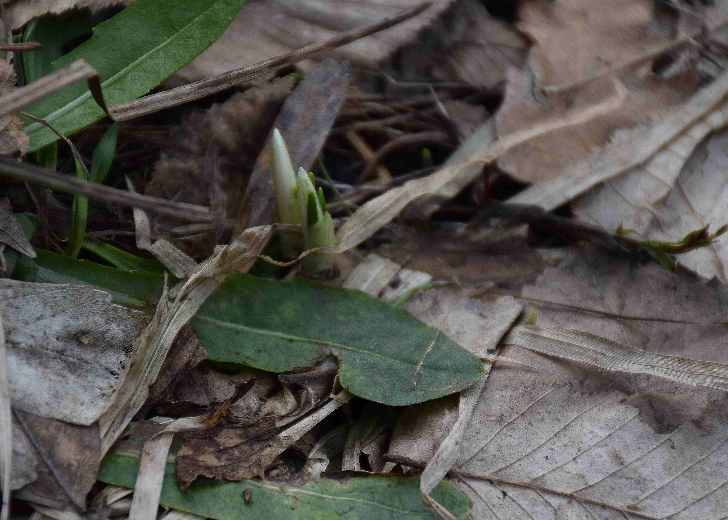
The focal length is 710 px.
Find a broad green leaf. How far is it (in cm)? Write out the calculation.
Pixel: (301, 331)
Opposite edges: (35, 262), (480, 375)
Apparent size = √((480 - 35)² + (375 - 262)²) = 459 px
Real size ≈ 9.1 cm
Depth = focal length · real size / apparent size = 710 · 9.1 / 459 = 14.1 cm
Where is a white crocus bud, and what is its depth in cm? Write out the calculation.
Pixel: (285, 194)
Opposite edges: (276, 128), (293, 256)
Apparent size = √((293 - 276)² + (256 - 128)²) = 129 px
Real size ≈ 2.7 cm
Depth = focal length · real size / apparent size = 710 · 2.7 / 129 = 14.9 cm
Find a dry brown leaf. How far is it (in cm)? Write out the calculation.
Pixel: (456, 173)
Opposite edges: (338, 232), (622, 88)
Apparent size = √((622 - 338)² + (232 - 88)²) = 318 px
Real size ≈ 7.5 cm
Depth = focal length · real size / apparent size = 710 · 7.5 / 318 = 16.7 cm
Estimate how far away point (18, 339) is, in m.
0.122
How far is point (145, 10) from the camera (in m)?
0.150
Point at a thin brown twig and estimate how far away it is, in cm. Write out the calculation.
Pixel: (246, 72)
Opposite edges: (113, 118), (427, 6)
Apparent size = √((427 - 113)² + (118 - 6)²) = 333 px
Real size ≈ 7.3 cm
Depth = focal length · real size / apparent size = 710 · 7.3 / 333 = 15.6 cm
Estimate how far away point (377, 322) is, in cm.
14.5
